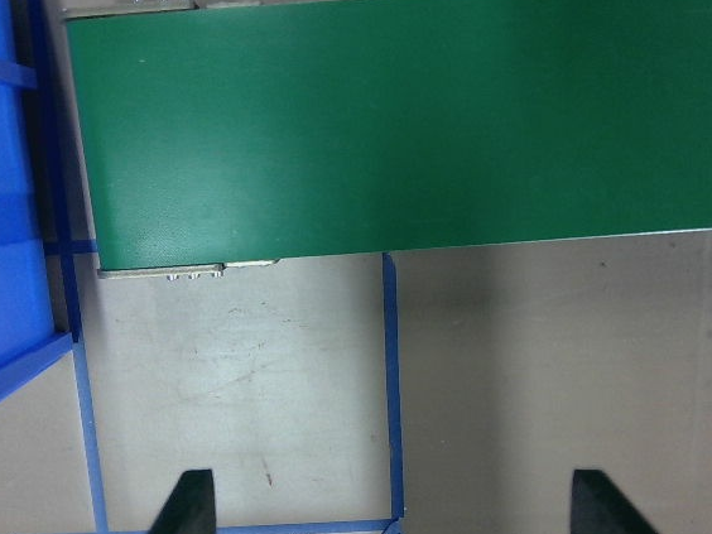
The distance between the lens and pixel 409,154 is 35.7cm.
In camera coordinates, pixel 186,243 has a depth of 36.2cm.
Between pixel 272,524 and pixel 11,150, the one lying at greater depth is pixel 272,524.
